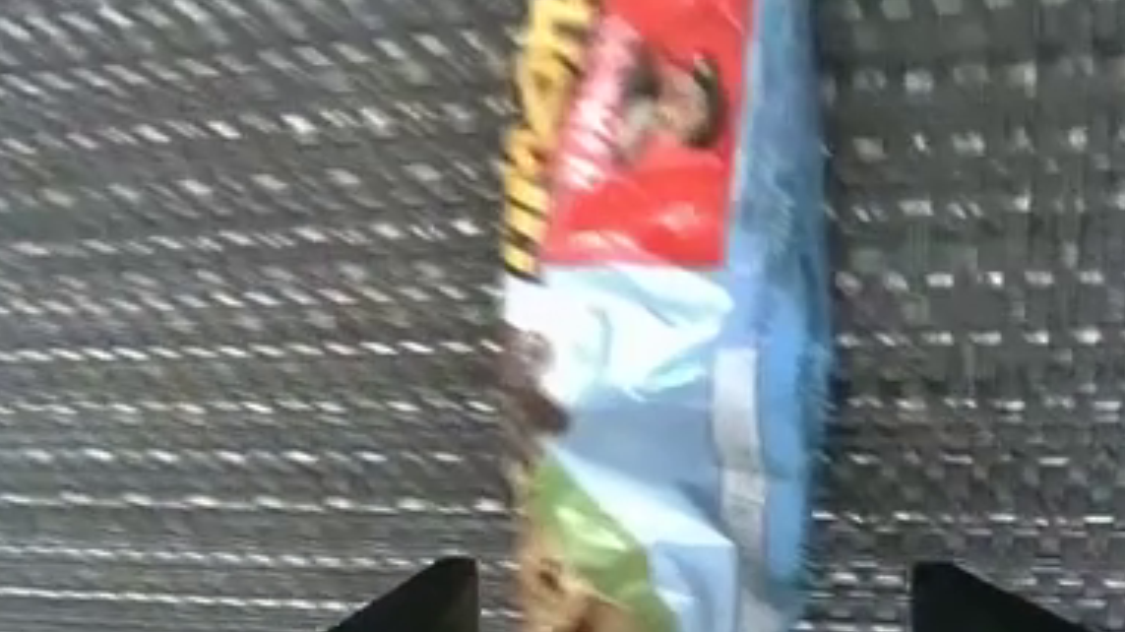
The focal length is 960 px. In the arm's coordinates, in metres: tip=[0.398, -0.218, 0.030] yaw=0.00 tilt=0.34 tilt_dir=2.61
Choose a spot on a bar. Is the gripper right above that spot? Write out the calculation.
Bar: pixel (645, 397)
Where the gripper would land: (695, 601)
Gap right in the image: about -0.004 m
Gap up in the image: about 0.024 m
Image right, in the arm's axes = (cos(yaw), sin(yaw)) = (cos(0.00), sin(0.00)) = (1.000, 0.000)
Image up, in the arm's axes = (-sin(yaw), cos(yaw)) = (0.000, 1.000)
Move = gap right * image right + gap up * image up = -0.004 * (1.000, 0.000) + 0.024 * (0.000, 1.000) = (-0.004, 0.024) m
Goal = tip + move = (0.398, -0.218) + (-0.004, 0.024) = (0.394, -0.194) m
Distance to move = sqrt((-0.004)^2 + 0.024^2) = 0.024 m
Lined up (within 0.02 m)? 0.024 >= 0.02, so no
